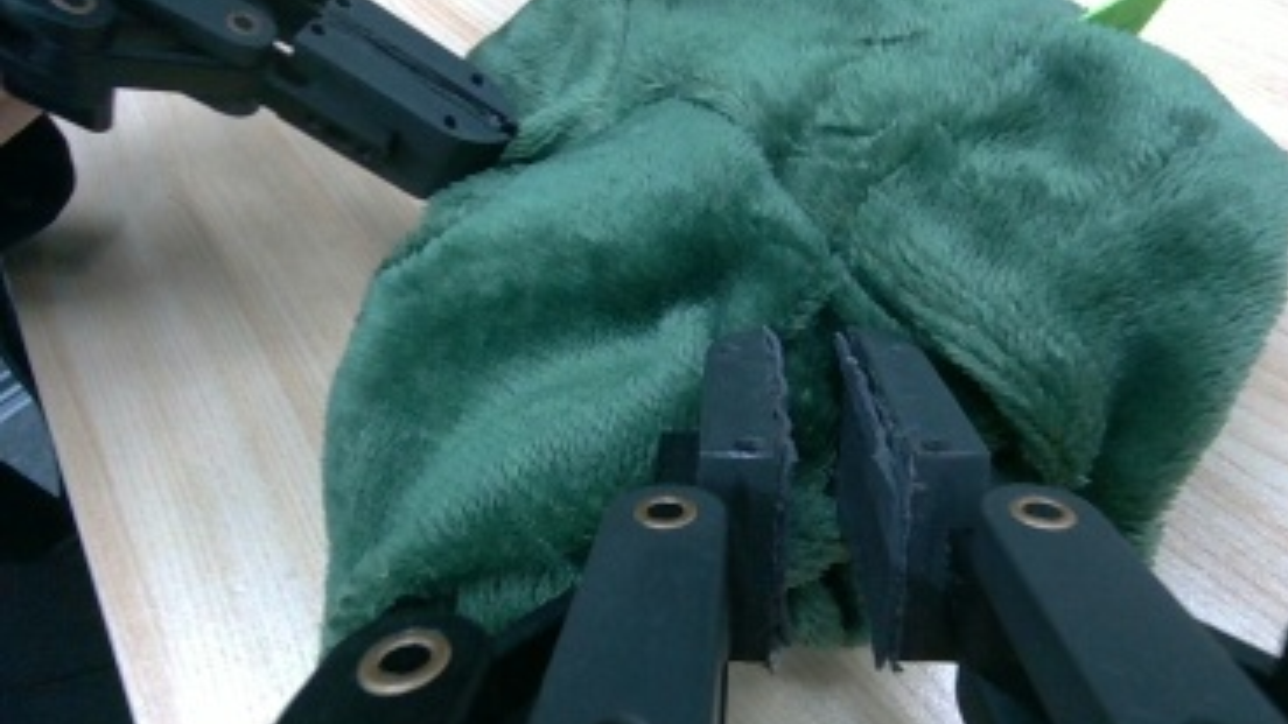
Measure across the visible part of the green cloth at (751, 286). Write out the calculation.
Real span ≈ 12.4 cm
Opposite edges: (369, 286), (1286, 286)
Span in the image = 1286 − 369 = 917 px
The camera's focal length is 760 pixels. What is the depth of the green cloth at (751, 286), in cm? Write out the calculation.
Distance = focal length × real span ÷ span in the image = 760 × 12.4 ÷ 917 = 10.3 cm
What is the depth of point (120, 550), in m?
0.17
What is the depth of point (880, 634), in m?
0.08
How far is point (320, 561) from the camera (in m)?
0.16
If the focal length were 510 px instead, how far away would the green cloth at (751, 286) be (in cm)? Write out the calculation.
Distance = focal length × real span ÷ span in the image = 510 × 12.4 ÷ 917 = 6.9 cm
